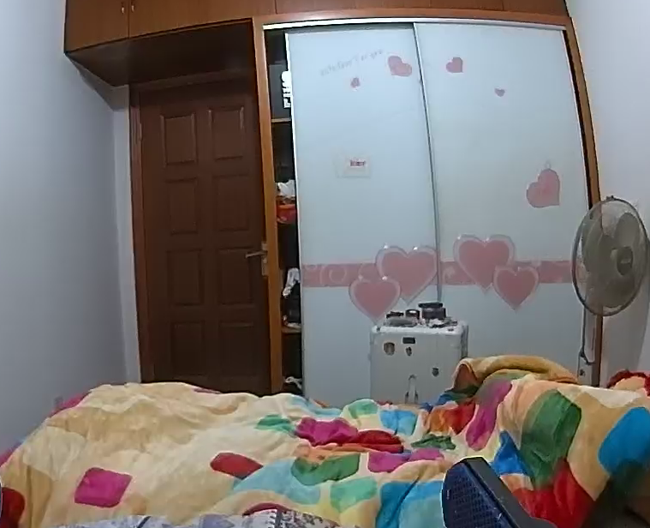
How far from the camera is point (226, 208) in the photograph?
9.844 ft

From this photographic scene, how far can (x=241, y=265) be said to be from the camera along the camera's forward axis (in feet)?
9.785

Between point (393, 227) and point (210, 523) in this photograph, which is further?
point (393, 227)

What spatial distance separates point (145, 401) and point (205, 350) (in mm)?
1945

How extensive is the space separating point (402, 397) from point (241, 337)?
128.1cm

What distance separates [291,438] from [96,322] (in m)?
1.962

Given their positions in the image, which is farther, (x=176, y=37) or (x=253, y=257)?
(x=253, y=257)

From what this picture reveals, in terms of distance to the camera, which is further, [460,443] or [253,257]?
[253,257]

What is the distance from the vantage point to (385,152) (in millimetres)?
2365

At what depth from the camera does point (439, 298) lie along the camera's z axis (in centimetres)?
232.3

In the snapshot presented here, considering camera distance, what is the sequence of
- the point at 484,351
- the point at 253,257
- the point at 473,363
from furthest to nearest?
1. the point at 253,257
2. the point at 484,351
3. the point at 473,363

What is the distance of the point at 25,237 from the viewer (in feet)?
6.645

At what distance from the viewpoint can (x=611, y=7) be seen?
1836mm

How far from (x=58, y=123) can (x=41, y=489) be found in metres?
2.104

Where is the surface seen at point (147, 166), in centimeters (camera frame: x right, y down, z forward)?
(-105.0, -60.4, 304.2)

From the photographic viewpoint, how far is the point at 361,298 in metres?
2.357

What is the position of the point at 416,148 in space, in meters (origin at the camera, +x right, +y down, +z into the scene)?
(0.426, -0.521, 2.353)

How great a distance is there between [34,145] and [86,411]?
65.39 inches

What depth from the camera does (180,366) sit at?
9.849 feet

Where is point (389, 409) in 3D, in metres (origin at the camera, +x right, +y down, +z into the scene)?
(0.175, 0.372, 1.345)

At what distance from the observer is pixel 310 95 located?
7.869 ft

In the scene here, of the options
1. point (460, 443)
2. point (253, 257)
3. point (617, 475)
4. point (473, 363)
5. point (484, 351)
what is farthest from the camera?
point (253, 257)

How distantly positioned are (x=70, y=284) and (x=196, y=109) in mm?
1301
